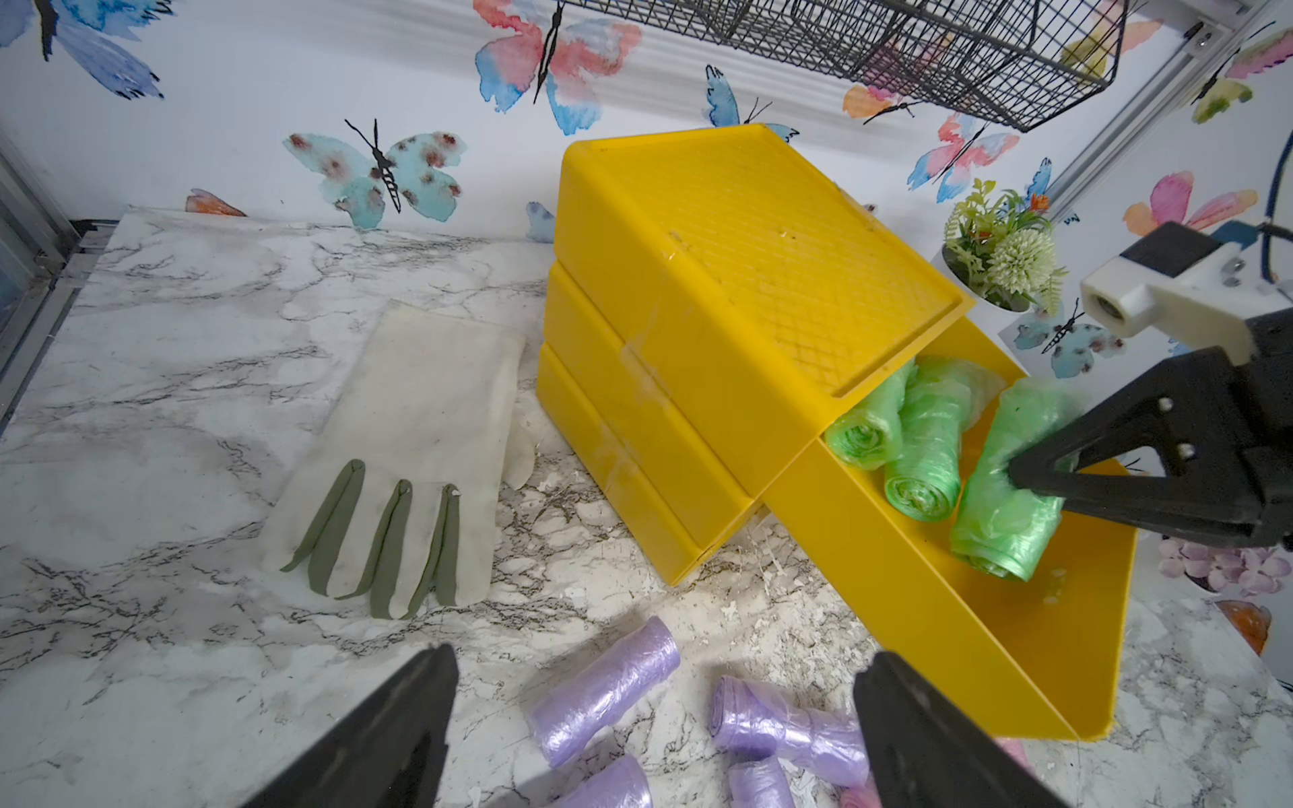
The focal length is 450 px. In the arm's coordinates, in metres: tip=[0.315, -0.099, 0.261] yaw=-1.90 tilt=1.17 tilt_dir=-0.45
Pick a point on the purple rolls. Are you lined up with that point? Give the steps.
Purple rolls: at (603, 692)
Where the gripper would land, going straight down: (548, 754)
Error right in the image ≈ 0.029 m
Error up in the image ≈ 0.030 m
Image right, in the arm's axes = (cos(yaw), sin(yaw)) = (cos(-1.90), sin(-1.90)) = (-0.323, -0.946)
Image up, in the arm's axes = (-sin(yaw), cos(yaw)) = (0.946, -0.323)
Move = error right × image right + error up × image up = 0.029 × (-0.323, -0.946) + 0.030 × (0.946, -0.323) = (0.019, -0.037) m
Target = tip + move = (0.315, -0.099) + (0.019, -0.037) = (0.334, -0.136) m
Length of the move = √(0.019² + (-0.037)²) = 0.042 m
Lined up (within 0.02 m)? 0.042 ≥ 0.02, so no
